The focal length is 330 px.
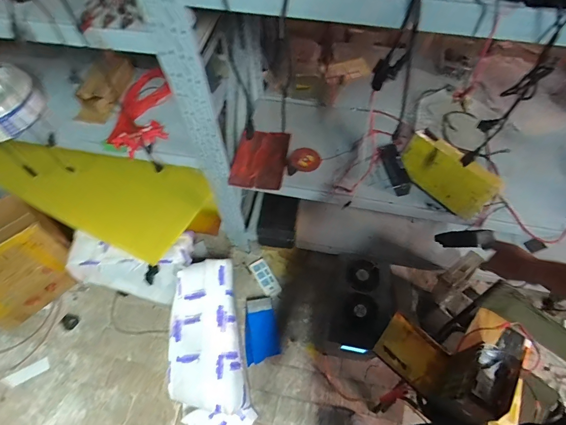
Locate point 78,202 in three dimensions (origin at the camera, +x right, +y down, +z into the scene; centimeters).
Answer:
(-81.0, -3.8, 129.9)

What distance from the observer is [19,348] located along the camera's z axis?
1.41m

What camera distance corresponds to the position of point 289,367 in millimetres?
1373

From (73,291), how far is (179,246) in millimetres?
647

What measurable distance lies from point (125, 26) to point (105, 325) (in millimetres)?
1282

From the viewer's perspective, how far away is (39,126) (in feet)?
3.45

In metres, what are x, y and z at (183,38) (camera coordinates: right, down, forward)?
(-0.204, -0.357, 0.673)

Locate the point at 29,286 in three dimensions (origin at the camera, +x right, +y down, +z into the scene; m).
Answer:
(-1.061, 0.308, 1.368)

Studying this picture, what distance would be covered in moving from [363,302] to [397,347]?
167mm

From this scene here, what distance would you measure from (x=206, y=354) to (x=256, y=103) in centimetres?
96.7

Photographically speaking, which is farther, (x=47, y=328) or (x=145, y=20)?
(x=47, y=328)

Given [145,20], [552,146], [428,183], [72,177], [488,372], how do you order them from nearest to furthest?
[145,20]
[488,372]
[428,183]
[552,146]
[72,177]

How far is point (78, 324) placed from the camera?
4.843 feet

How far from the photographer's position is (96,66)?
113.7 cm

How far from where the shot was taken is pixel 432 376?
3.209 feet

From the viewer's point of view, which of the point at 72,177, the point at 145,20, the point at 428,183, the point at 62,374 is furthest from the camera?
the point at 62,374

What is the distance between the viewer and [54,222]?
133.1 centimetres

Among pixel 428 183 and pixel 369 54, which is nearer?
pixel 428 183

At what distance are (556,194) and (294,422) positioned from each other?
121.7 centimetres

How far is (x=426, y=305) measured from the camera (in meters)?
1.53

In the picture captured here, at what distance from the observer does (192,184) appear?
1.40 meters

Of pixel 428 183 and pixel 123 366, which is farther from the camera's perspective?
pixel 123 366

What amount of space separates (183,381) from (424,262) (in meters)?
1.05
